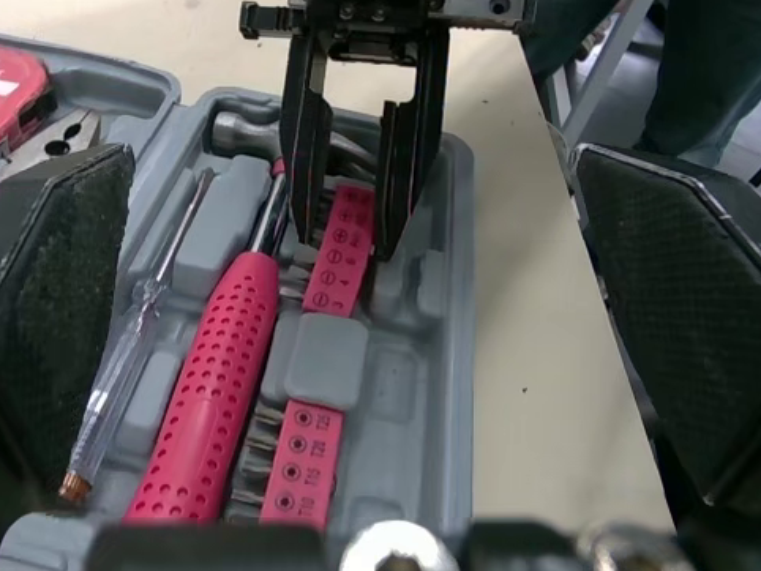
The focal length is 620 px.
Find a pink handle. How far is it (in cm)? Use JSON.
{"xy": [182, 489], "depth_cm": 14.8}
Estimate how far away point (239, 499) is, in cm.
15.6
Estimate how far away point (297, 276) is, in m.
0.207
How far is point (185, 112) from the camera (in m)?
0.250
